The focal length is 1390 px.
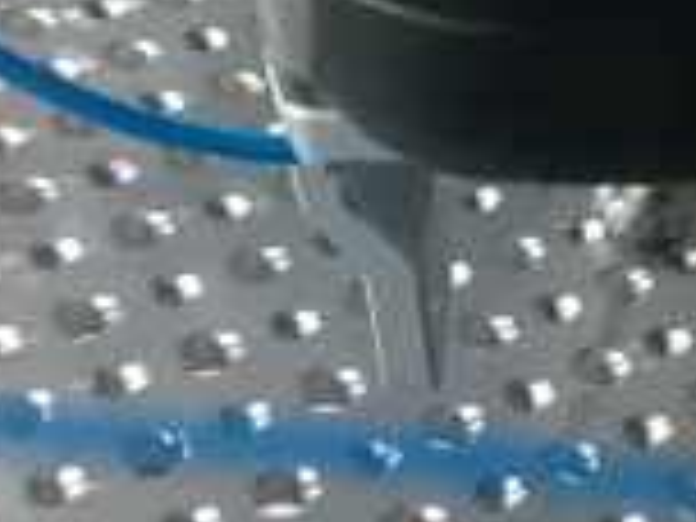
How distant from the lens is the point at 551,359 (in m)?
0.228

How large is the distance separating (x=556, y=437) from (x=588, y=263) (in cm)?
3.9

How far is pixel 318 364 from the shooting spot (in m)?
0.224

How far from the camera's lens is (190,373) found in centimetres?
22.2

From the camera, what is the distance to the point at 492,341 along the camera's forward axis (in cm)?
23.2

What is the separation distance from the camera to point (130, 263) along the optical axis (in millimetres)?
235

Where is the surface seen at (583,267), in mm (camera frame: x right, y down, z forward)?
(41, 1, 242)

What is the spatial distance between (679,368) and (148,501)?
88 millimetres

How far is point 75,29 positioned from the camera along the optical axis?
0.273m

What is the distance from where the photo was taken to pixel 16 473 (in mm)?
208

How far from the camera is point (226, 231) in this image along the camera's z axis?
0.792ft

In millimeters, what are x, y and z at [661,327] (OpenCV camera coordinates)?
(53, 11, 234)

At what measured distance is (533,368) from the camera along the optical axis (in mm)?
226

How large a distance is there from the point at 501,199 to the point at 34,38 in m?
0.091

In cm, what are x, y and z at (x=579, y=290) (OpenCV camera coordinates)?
(4.0, 0.5, 23.8)
